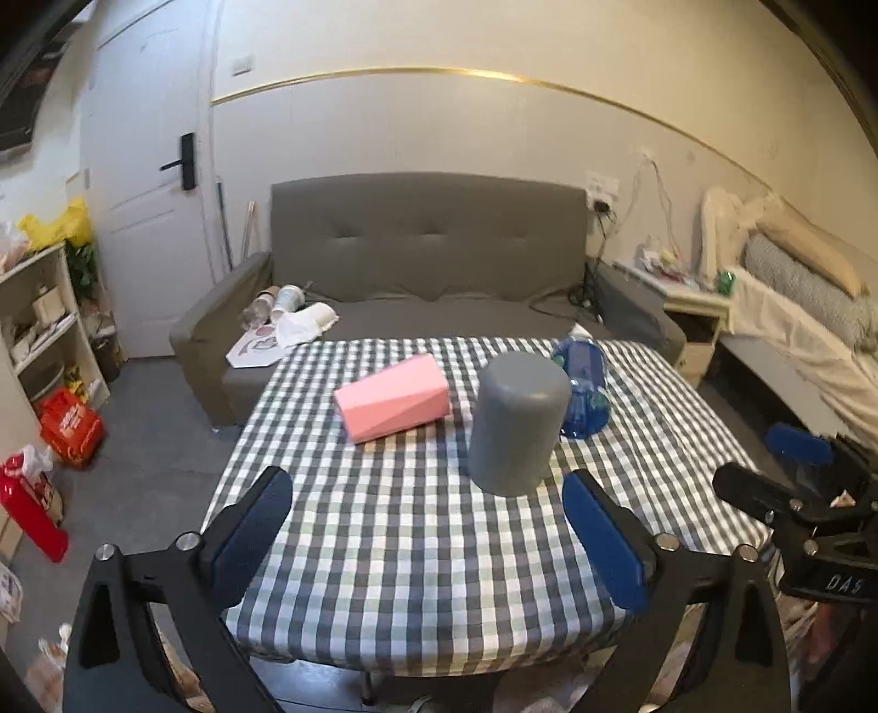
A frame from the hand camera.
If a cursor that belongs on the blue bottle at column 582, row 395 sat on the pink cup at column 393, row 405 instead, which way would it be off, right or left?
left
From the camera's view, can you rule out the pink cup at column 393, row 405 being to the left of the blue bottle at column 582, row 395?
no
